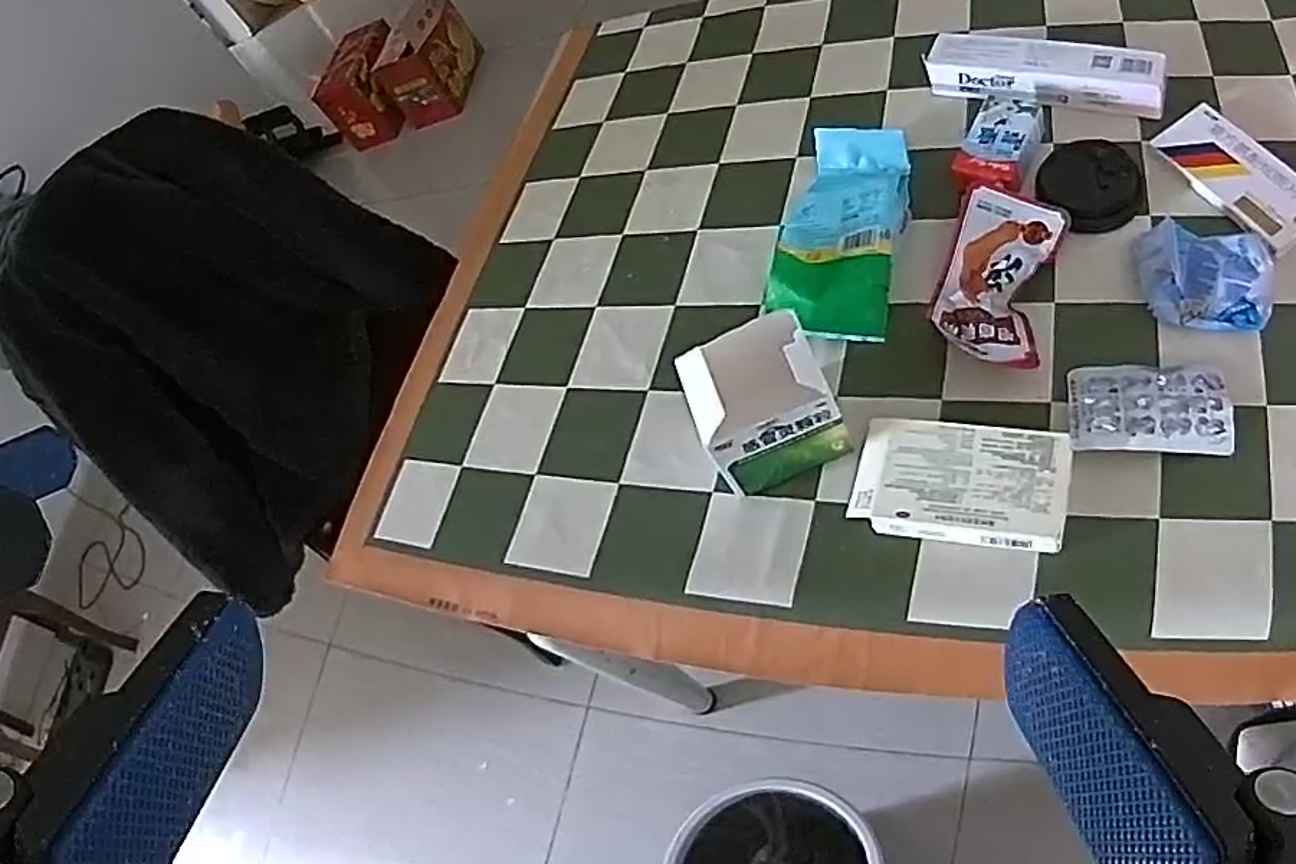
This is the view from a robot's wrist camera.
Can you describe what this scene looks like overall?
A table with a green and white checked cover holds scattered boxes, packets, wrappers and a blister pack. A dark garment is draped beside the table on the left, and the floor is tiled. Two blue gripper fingers reach in from the bottom of the view.
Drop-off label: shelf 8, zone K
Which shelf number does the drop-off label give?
Shelf 8.
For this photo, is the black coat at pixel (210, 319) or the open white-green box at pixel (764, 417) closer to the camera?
The open white-green box
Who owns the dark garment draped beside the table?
The photo can't show that.
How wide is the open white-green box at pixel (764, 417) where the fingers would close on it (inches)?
3.3 inches
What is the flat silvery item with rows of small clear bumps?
A blister pack.
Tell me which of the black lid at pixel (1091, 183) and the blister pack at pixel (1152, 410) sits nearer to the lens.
The blister pack
